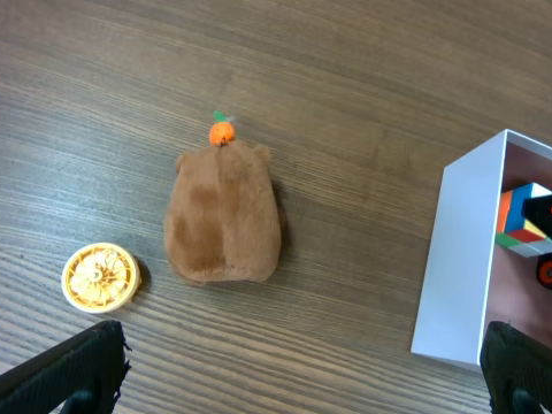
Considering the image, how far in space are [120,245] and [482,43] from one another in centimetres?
46.0

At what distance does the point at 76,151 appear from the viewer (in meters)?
0.328

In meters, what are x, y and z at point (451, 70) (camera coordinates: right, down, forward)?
(0.203, -0.158, 0.416)

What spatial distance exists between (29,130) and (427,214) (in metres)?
0.365

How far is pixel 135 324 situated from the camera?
11.73 inches

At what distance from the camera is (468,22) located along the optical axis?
17.36 inches

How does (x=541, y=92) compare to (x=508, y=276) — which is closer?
(x=508, y=276)

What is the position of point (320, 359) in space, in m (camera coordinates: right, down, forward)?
(0.038, 0.128, 0.310)

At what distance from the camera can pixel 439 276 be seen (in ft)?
1.033

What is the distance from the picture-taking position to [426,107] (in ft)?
1.300

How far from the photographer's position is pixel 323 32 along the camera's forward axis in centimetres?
40.2

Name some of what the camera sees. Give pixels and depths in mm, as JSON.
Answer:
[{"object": "brown plush toy", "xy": [222, 213], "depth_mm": 253}, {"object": "small yellow disc", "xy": [101, 277], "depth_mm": 282}]

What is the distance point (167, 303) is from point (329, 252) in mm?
143

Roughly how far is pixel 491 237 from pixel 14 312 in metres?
0.356

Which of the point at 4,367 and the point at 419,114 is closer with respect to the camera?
the point at 4,367

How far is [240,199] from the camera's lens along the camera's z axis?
257 mm

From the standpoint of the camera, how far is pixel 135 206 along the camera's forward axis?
1.058 ft

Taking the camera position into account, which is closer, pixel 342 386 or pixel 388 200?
pixel 342 386
